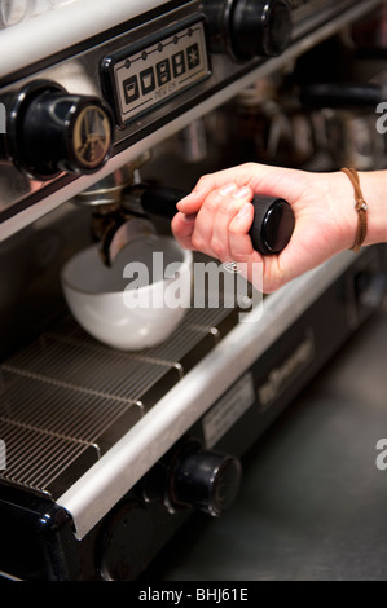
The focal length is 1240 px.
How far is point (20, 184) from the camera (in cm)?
80.6
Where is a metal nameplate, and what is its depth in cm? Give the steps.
Pixel: (157, 71)
Endpoints: (113, 100), (205, 40)
Apparent size = sqrt((205 - 113)^2 + (100 - 40)^2) = 110 px
True size: about 7.8 cm
Depth = focal length * true size / apparent size = 1240 * 7.8 / 110 = 87.9 cm
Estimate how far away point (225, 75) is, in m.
0.977
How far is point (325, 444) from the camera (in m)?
1.143
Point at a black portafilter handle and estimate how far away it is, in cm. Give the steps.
Pixel: (262, 227)
Endpoints: (141, 195), (293, 229)
Apparent size = sqrt((293 - 141)^2 + (229 - 195)^2) = 156 px
True size: about 11.0 cm
Depth = focal length * true size / apparent size = 1240 * 11.0 / 156 = 87.4 cm
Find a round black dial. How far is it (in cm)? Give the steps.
Pixel: (58, 131)
Endpoints: (11, 122), (111, 142)
Apparent size = sqrt((111 - 11)^2 + (142 - 122)^2) = 102 px
True size: about 6.5 cm
Depth = focal length * true size / apparent size = 1240 * 6.5 / 102 = 79.0 cm
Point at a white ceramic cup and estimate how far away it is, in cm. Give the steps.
Pixel: (131, 293)
Endpoints: (69, 305), (190, 278)
Apparent size = sqrt((190 - 69)^2 + (305 - 278)^2) = 124 px
True size: about 10.1 cm
Depth = focal length * true size / apparent size = 1240 * 10.1 / 124 = 101.0 cm
